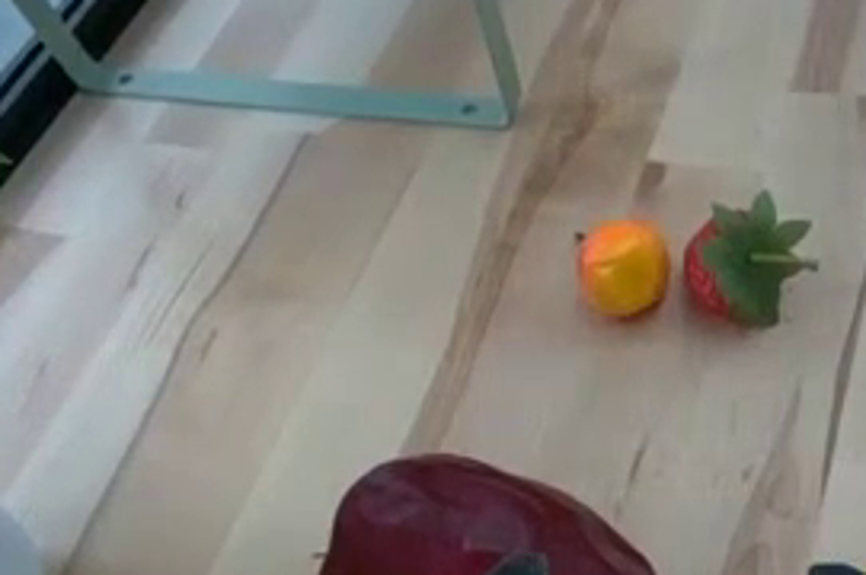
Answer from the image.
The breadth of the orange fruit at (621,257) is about 2.8 centimeters.
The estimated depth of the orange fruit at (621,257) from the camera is 32.6 centimeters.
